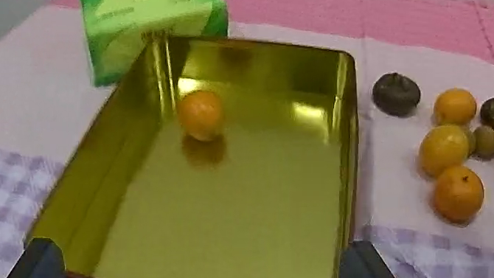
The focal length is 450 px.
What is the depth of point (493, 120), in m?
0.335
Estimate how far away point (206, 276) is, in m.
0.272
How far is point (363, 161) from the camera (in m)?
0.327
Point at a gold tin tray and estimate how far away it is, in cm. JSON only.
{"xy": [220, 242], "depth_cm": 29.0}
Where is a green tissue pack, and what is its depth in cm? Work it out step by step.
Pixel: (122, 15)
Opposite edges: (86, 39), (226, 11)
Apparent size = sqrt((226 - 86)^2 + (39 - 11)^2) = 143 px
Physical size ≈ 13.2 cm
Distance from the camera = focal length * physical size / apparent size = 450 * 13.2 / 143 = 41.5 cm
